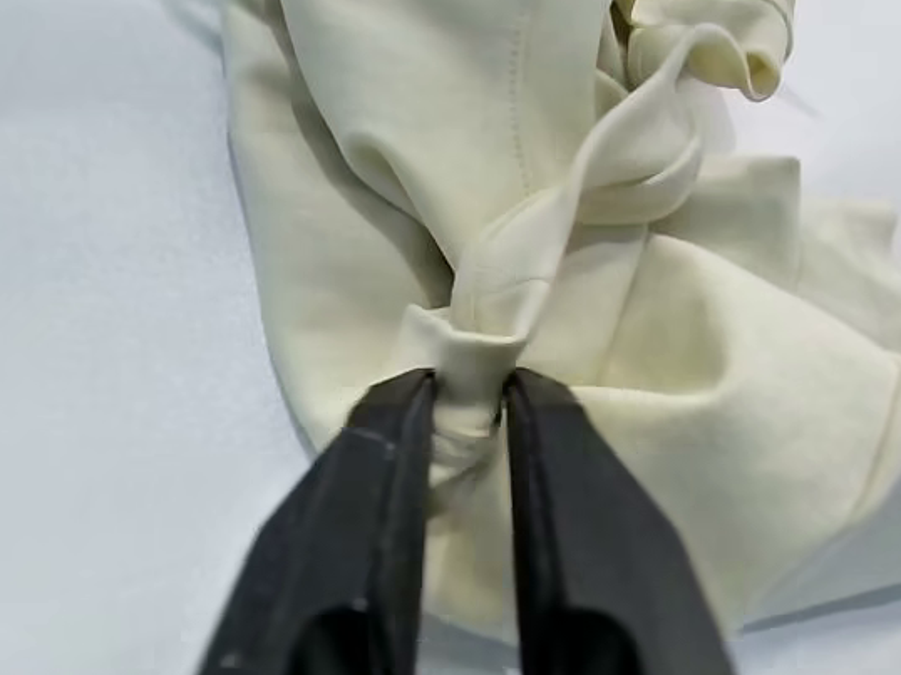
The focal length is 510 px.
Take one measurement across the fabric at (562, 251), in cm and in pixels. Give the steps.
Real size: about 14.8 cm
Edge pixels: (268, 332), (797, 187)
Size in pixels = sqrt((797 - 268)^2 + (332 - 187)^2) = 549 px
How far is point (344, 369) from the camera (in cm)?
11.3
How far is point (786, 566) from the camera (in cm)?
10.0
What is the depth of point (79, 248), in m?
0.125
